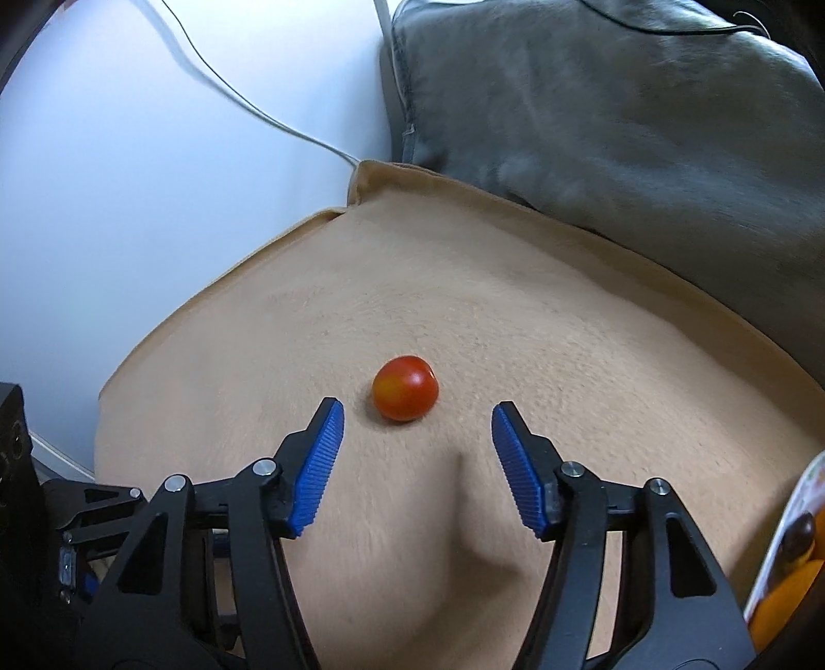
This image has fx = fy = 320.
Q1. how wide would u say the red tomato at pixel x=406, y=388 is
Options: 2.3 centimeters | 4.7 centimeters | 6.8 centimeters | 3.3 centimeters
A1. 3.3 centimeters

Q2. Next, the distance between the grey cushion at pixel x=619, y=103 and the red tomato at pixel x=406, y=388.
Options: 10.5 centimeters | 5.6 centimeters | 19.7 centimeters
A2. 19.7 centimeters

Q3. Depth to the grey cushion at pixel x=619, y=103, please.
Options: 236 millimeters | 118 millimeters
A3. 118 millimeters

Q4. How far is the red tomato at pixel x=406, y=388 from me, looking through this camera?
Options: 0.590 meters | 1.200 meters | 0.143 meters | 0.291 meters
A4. 0.143 meters

